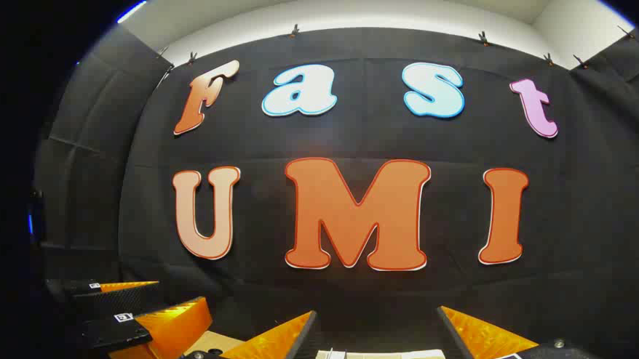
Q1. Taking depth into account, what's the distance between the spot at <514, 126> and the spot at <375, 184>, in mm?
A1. It's about 498 millimetres.

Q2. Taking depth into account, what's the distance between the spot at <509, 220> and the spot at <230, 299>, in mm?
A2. It's about 881 millimetres.

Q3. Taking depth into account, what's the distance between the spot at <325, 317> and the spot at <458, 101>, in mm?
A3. It's about 810 millimetres.

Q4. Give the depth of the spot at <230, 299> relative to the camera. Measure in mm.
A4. It's roughly 623 millimetres from the lens.

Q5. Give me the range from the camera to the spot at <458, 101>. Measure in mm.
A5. Close to 562 millimetres.

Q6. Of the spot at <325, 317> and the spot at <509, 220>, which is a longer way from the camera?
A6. Farther: the spot at <325, 317>

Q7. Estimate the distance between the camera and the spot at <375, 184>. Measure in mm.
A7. I'd estimate 521 millimetres.

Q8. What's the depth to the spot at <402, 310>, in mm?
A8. I'd say 485 millimetres.

